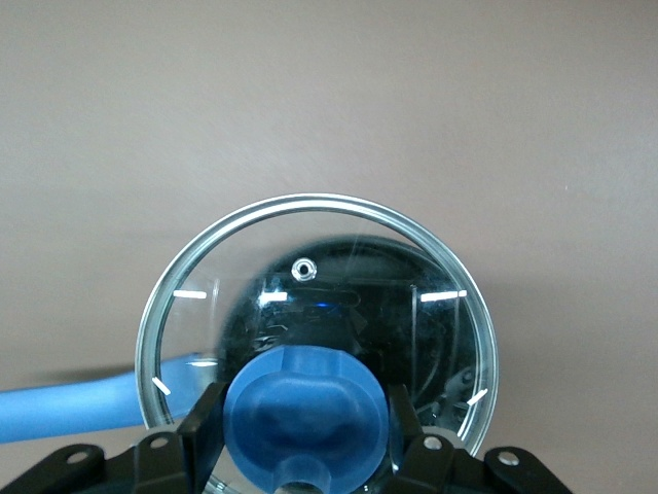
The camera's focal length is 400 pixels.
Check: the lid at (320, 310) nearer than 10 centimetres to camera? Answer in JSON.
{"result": false}

